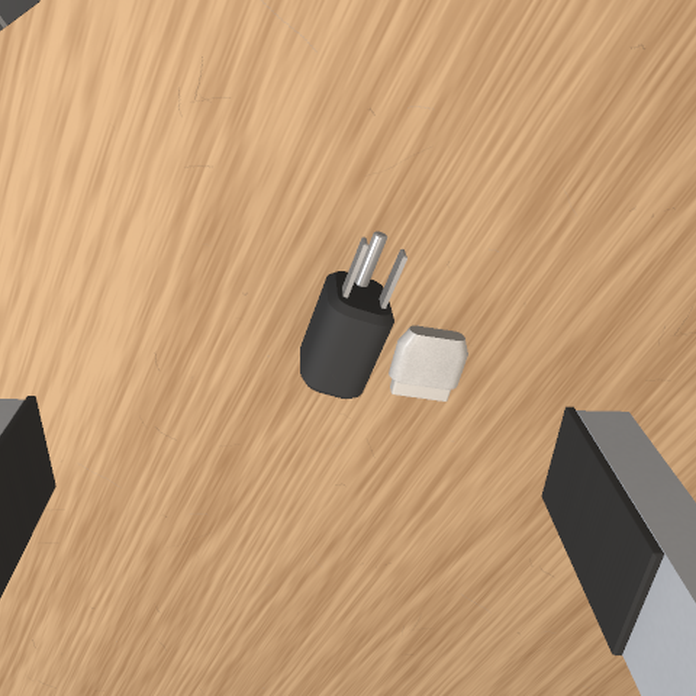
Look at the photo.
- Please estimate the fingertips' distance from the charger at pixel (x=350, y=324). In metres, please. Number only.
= 0.086
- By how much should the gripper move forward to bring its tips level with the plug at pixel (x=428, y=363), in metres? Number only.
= 0.106
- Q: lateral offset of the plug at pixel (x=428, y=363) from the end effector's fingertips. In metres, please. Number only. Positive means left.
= -0.045
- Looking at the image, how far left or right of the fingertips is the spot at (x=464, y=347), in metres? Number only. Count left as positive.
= -0.057
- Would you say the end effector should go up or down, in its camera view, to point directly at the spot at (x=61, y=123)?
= up
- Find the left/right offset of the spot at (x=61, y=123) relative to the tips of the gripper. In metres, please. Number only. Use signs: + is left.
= +0.074
